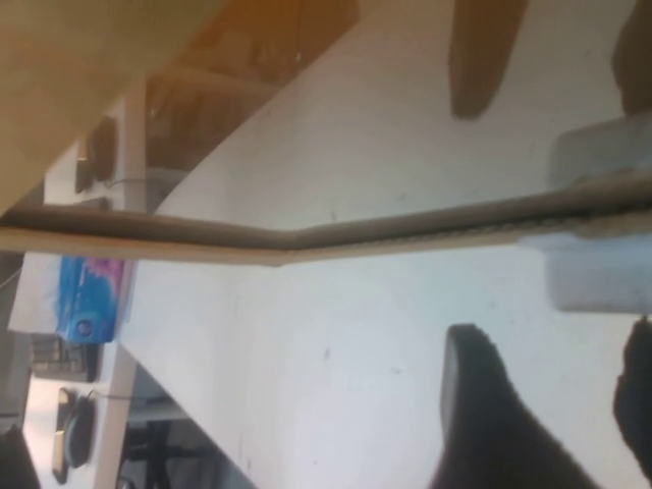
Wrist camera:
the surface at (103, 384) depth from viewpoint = 92.1 cm
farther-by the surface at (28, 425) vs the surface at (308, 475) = 89.1 cm
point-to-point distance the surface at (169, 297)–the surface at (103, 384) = 28.8 cm
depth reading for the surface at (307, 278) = 47.4 cm
